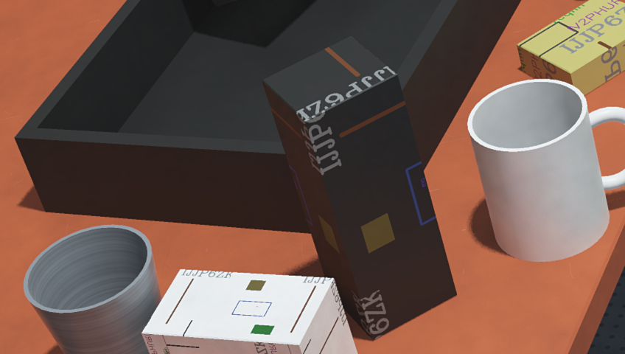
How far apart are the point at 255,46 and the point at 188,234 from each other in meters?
0.247

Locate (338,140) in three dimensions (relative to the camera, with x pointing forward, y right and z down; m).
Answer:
(1.235, 0.017, -0.023)

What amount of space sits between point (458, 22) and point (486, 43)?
62mm

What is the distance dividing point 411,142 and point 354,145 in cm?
4.3

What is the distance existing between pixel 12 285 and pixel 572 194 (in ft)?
1.456

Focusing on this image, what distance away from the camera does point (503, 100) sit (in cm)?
135.6

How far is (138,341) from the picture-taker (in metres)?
1.303

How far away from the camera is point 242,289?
50.48 inches

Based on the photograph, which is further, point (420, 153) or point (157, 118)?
point (157, 118)

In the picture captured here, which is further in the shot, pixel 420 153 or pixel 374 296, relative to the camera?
pixel 420 153

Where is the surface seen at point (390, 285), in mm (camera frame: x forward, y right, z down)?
(1309, 53, 73)

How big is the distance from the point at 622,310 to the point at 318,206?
1147 mm

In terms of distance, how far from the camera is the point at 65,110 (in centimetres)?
154.1

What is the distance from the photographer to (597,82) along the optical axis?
1492 millimetres

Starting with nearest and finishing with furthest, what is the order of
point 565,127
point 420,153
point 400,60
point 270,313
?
point 270,313 < point 565,127 < point 420,153 < point 400,60

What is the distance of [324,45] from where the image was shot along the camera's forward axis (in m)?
1.637

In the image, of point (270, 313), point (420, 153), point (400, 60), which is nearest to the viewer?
point (270, 313)

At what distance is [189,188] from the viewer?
146.0cm

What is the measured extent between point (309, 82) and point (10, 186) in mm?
425

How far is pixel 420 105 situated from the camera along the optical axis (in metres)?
1.453

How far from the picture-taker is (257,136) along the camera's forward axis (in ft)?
5.097

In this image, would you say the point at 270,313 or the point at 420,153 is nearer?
the point at 270,313

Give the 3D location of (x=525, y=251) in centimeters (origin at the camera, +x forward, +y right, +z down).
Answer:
(134.6, 14.8, 5.2)
